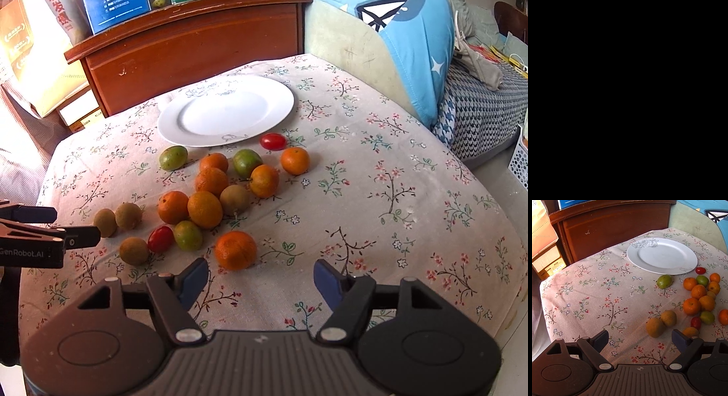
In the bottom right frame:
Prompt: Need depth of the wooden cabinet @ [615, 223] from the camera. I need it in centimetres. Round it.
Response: Roughly 34 centimetres.

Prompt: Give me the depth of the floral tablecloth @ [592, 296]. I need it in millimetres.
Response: Roughly 244 millimetres.

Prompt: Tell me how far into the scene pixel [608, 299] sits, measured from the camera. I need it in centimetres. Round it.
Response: Roughly 24 centimetres.

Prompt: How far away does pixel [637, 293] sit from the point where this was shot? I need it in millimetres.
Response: Roughly 243 millimetres.

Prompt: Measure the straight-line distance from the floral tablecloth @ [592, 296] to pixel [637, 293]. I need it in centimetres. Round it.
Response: Roughly 9 centimetres.

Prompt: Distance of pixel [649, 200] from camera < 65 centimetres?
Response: Yes.

